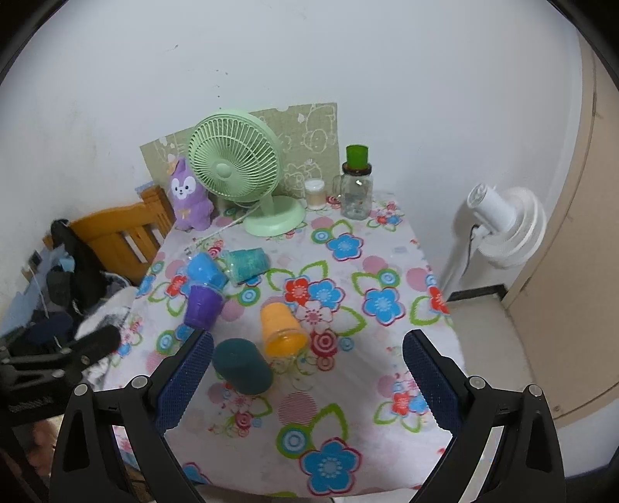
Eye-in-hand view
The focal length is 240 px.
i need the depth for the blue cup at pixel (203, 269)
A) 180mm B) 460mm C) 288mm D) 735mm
B

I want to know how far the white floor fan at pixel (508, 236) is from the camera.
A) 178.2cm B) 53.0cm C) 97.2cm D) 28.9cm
B

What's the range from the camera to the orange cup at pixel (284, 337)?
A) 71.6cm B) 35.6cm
B

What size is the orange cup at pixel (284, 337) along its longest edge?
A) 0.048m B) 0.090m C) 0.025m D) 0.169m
B

